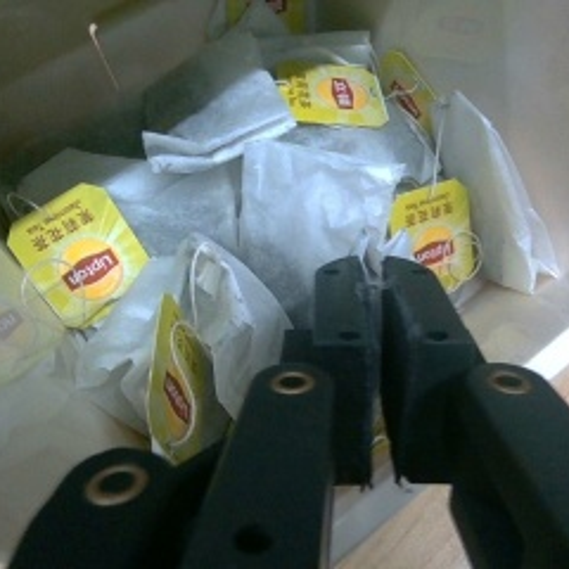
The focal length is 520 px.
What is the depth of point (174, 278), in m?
0.12
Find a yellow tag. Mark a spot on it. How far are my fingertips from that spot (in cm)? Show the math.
Where the fingertips would meet: at (366, 319), depth ≈ 11.4 cm
Yellow tag: at (77, 247), depth ≈ 13.1 cm
Forward = object depth - fingertip depth = 13.1 - 11.4 = 1.7 cm
Right of the fingertips ≈ -7.2 cm
Down from the fingertips ≈ -1.7 cm
Total distance = √(forward² + right² + down²) = √(1.7² + (-7.2)² + (-1.7)²) = 7.6 cm
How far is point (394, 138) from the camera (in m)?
0.15
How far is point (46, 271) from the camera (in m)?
0.13
